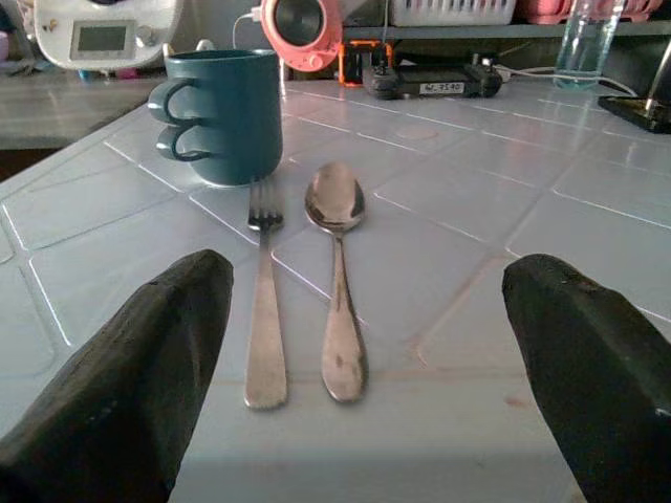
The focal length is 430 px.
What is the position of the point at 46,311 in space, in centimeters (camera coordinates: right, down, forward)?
(-12.6, 2.8, 18.5)

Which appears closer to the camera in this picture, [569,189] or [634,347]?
[634,347]

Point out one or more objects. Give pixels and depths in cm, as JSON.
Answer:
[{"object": "spoon", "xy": [336, 275], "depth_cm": 21.0}, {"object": "fork", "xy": [265, 304], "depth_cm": 18.9}]

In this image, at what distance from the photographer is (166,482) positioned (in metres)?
0.070

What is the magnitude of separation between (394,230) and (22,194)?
265 millimetres

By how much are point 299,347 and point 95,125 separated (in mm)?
450

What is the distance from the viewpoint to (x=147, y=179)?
0.320m

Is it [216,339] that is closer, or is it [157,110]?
[216,339]

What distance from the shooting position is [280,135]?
0.309 metres

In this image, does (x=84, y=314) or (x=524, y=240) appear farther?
(x=524, y=240)

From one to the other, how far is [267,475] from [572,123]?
468mm

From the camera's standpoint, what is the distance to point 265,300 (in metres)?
0.191

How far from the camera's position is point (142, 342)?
0.064 meters

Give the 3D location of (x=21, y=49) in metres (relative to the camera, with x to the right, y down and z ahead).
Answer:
(-0.722, -0.460, 0.984)

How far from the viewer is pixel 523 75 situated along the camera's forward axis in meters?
0.683

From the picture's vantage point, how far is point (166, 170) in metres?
0.334

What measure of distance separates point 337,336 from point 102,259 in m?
0.134

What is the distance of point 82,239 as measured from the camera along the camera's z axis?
24.0cm
